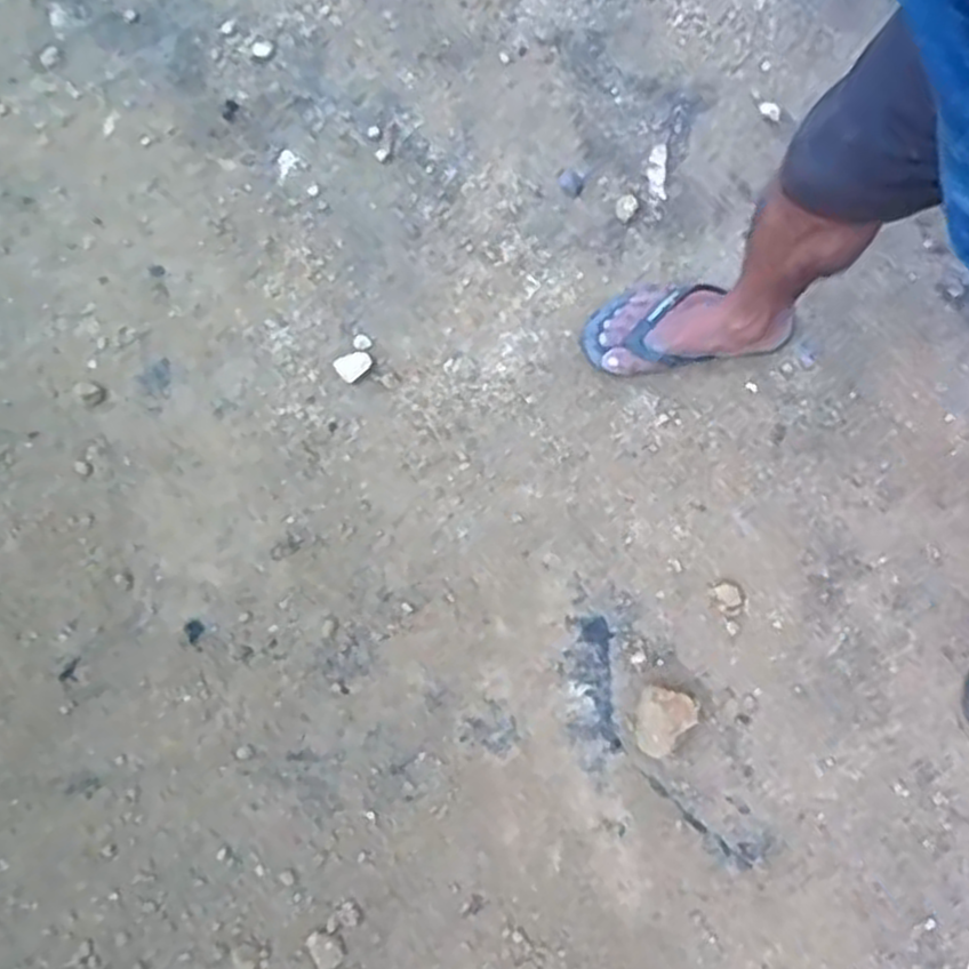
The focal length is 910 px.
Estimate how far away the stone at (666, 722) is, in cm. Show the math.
Edge pixels: (660, 686), (660, 759)
Real size ~ 8.5 cm
Size in pixels = 759 - 686 = 73 px
Distance from the camera = focal length * real size / size in pixels = 910 * 8.5 / 73 = 106.0 cm
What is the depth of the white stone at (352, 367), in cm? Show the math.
Edge pixels: (338, 376), (368, 353)
Real size ~ 4.9 cm
Size in pixels = sqrt((368 - 338)**2 + (376 - 353)**2) = 38 px
Distance from the camera = focal length * real size / size in pixels = 910 * 4.9 / 38 = 117.3 cm
